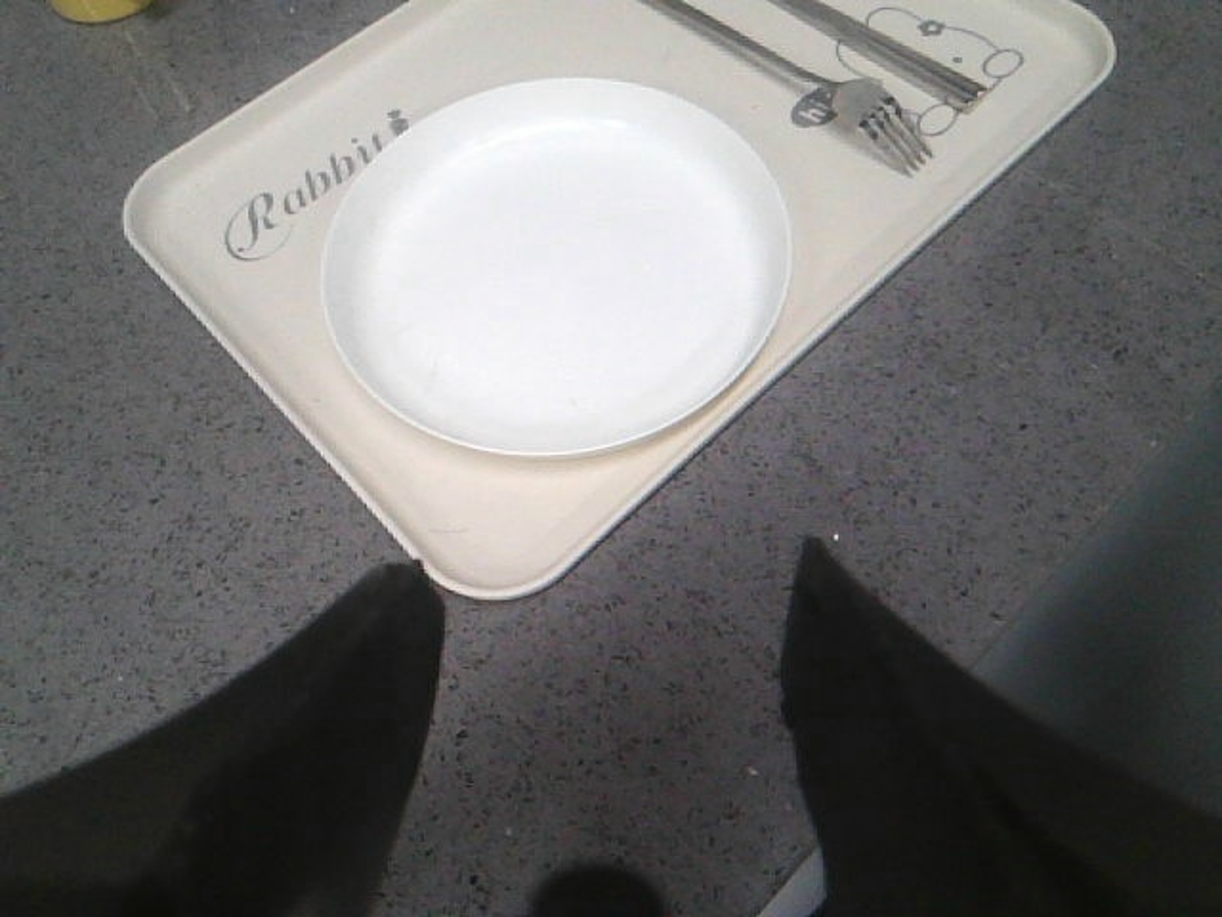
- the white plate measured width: 183 millimeters.
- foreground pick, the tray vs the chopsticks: The tray.
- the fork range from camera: 412 millimeters.
